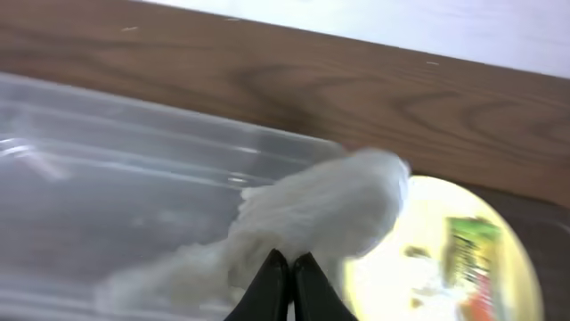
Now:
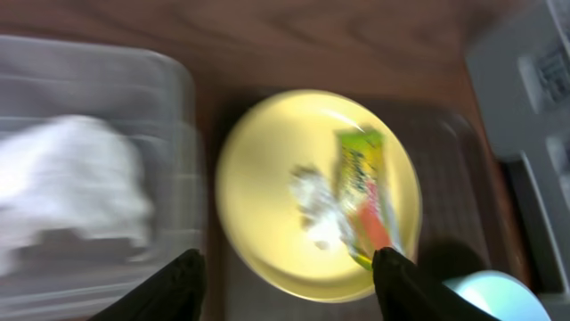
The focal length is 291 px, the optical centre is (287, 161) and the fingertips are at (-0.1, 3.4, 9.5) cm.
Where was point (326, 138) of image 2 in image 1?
[439, 223]
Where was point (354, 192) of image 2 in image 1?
[465, 282]
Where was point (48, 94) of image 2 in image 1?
[236, 158]
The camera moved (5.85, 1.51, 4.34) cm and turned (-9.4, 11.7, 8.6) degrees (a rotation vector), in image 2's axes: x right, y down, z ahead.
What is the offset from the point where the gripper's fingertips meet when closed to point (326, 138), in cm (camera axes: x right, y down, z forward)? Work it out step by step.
Match in image 1: (439, 223)
Lens distortion: small
Corrected for the turn = (439, 223) rotated by (9.4, -11.7, -8.6) degrees = (372, 155)
Shift in x = 372 - 326 = 46 px
Pixels from centre = 372 - 287 = 85 px
Depth = (focal length * move right - pixels from centre * move ahead) / shift = (291 * 5.85 - 85 * 4.34) / 46 = (1702.35 - 368.9) / 46 = 1333.45 / 46 = 29.0 cm
Right of the camera = (x - centre x) * depth / focal length = (326 - 287) * 29.0 / 291 = 3.9 cm
Down from the camera = (y - centre y) * depth / focal length = (138 - 161) * 29.0 / 291 = -2.3 cm
Offset = (right, down, depth) - fingertips = (3.9, -2.3, 29.0) - (-0.1, 3.4, 9.5) = (4.0, -5.7, 19.5) cm
Between the fingers? no
